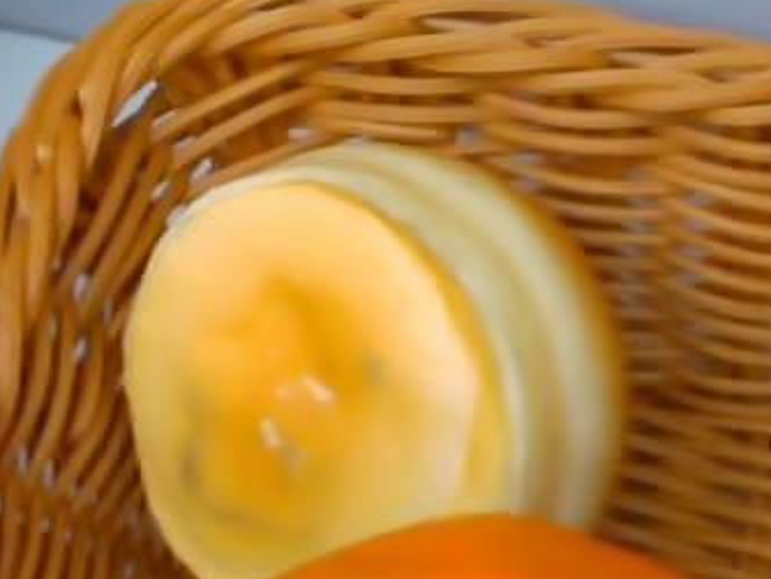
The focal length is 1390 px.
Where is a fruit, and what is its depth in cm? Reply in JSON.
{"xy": [372, 347], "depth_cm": 17.9}
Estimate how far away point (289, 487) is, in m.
0.187
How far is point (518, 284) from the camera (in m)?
0.181
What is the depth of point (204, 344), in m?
0.191
